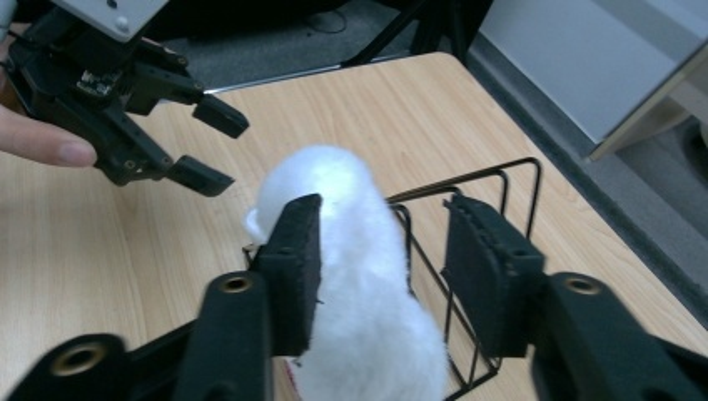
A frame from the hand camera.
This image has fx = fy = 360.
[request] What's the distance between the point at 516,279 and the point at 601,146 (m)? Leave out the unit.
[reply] 1.499
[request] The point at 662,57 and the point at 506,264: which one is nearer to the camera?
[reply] point at 506,264
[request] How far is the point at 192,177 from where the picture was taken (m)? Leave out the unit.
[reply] 0.248
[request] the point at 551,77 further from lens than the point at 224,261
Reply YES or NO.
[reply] YES
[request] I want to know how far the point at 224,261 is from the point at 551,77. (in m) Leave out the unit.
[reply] 1.445
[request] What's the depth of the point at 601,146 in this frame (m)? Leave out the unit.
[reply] 1.281
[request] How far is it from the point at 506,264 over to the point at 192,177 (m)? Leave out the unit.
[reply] 0.227
